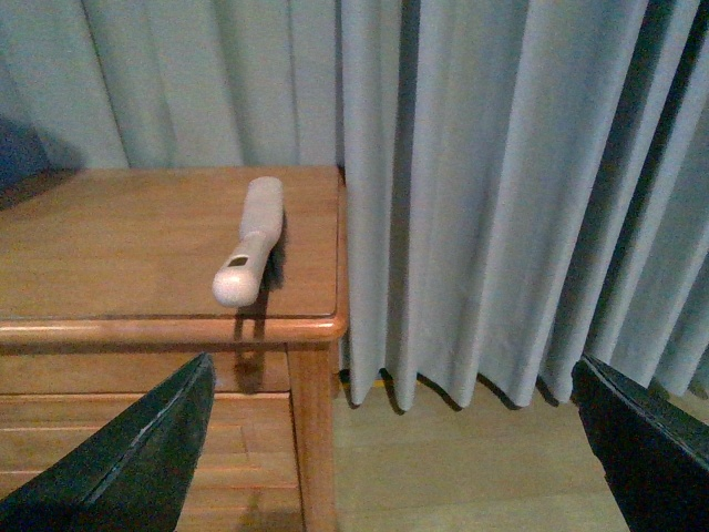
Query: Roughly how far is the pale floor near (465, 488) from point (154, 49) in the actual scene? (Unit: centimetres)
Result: 87.9 centimetres
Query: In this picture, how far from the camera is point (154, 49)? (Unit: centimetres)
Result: 61.4 centimetres
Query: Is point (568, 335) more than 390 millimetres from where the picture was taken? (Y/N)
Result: Y
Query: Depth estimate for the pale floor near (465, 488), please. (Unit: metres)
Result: 0.802 metres
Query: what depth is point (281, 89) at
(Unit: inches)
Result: 26.0 inches
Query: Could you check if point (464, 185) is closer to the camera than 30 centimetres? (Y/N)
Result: N
